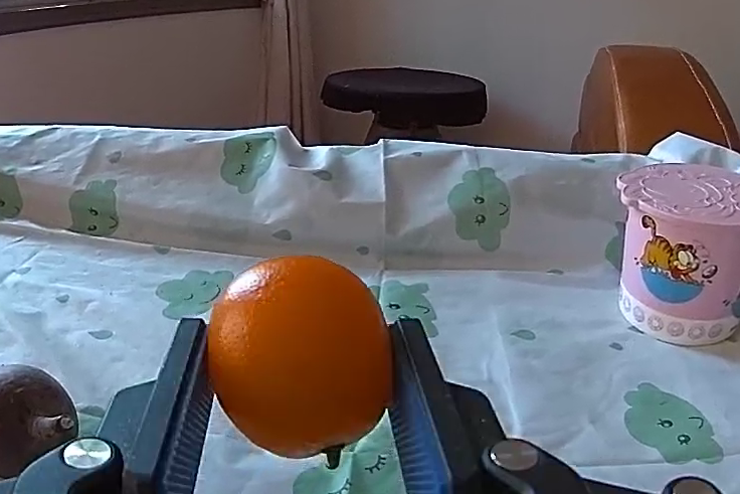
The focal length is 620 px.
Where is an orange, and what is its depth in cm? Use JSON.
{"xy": [300, 356], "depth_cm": 10.0}
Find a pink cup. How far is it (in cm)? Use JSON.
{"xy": [697, 220], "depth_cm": 27.2}
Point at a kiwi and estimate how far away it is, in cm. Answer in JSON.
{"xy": [15, 412], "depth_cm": 19.9}
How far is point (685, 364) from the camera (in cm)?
27.7
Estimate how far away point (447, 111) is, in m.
2.031
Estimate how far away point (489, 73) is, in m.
2.397
